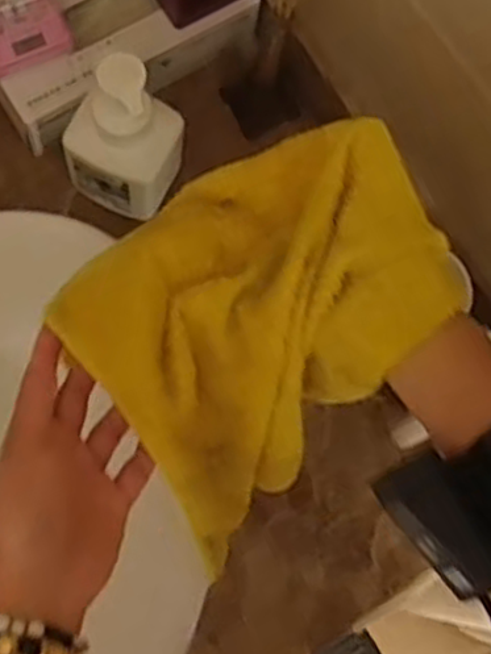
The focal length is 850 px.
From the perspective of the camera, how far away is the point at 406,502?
42.6cm

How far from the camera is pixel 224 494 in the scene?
551 millimetres

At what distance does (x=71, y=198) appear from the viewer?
2.460ft

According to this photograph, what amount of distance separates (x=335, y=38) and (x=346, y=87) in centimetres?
4.3

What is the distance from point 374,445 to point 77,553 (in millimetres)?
373

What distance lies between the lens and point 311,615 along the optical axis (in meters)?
0.700

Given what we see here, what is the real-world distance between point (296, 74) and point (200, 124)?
0.104m

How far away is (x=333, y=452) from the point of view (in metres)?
0.726

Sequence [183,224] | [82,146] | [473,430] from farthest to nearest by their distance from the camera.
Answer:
[82,146], [183,224], [473,430]

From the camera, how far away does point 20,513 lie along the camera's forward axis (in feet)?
1.283

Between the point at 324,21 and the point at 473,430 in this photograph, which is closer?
the point at 473,430

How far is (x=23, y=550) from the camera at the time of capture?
1.269 feet

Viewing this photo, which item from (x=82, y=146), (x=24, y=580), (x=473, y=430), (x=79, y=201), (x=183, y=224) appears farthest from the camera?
(x=79, y=201)

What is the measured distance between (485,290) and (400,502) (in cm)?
32.3

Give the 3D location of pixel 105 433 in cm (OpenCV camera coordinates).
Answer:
(-7.8, 5.9, 47.1)

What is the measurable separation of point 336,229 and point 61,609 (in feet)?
0.780

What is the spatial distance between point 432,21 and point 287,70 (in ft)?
0.709

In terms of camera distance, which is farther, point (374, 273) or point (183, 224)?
point (183, 224)

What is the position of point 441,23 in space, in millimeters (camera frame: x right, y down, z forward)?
(128, -202, 566)

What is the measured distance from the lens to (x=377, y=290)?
45.9 cm

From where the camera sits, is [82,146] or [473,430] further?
[82,146]

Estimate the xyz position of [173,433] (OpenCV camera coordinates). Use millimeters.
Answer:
(-40, 57, 462)

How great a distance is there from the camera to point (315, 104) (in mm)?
778
